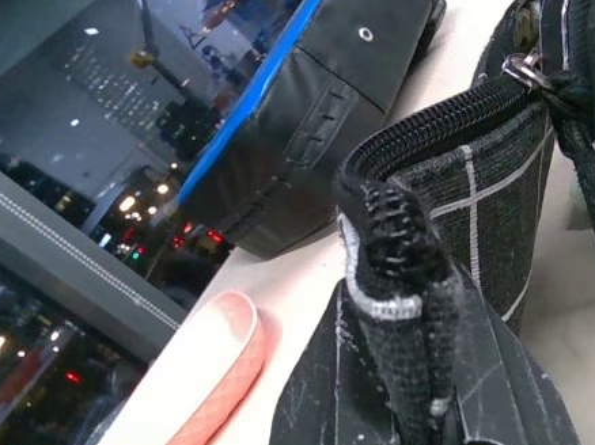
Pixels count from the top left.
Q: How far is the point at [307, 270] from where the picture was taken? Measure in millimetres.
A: Around 433 mm.
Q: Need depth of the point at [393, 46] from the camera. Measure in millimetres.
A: Somewhere near 472 mm.
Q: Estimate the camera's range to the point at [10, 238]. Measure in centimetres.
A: The point at [10, 238] sits about 112.4 cm away.
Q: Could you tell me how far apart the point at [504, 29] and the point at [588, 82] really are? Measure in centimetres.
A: My estimate is 2.6 cm.
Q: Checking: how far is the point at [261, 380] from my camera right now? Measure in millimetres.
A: Roughly 361 mm from the viewpoint.
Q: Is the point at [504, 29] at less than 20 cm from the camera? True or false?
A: True.
